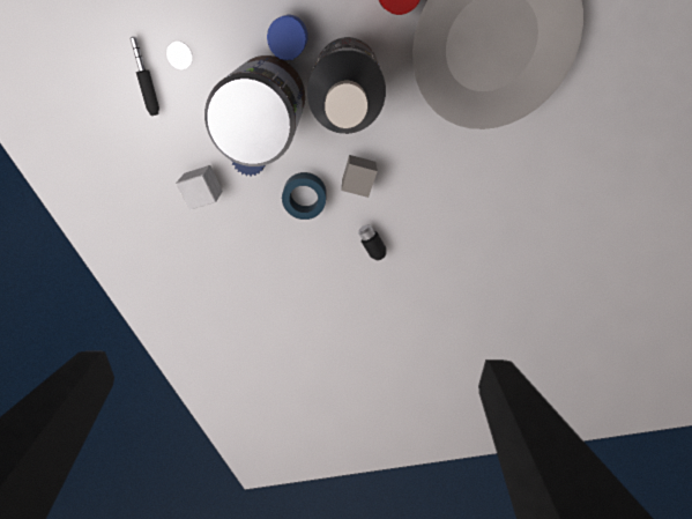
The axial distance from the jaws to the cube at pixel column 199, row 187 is 0.37 m.
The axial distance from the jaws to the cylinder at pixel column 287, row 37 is 0.38 m.
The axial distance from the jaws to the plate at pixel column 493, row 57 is 0.40 m.
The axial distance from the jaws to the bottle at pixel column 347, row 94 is 0.26 m.
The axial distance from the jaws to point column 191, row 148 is 0.40 m.
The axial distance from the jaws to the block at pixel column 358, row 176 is 0.37 m.
